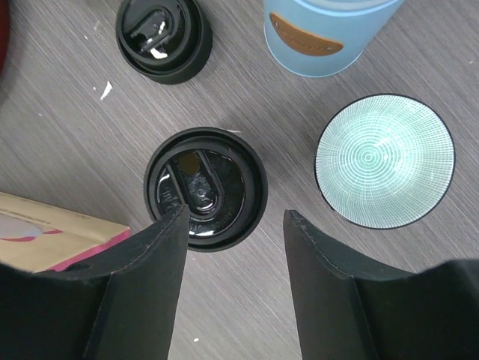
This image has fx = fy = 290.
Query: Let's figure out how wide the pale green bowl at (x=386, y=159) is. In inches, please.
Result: 4.4 in
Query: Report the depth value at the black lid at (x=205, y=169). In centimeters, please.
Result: 19.4 cm
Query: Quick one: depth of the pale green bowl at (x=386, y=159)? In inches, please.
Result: 11.0 in
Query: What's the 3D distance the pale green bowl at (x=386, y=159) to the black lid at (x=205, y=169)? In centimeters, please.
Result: 18.4 cm
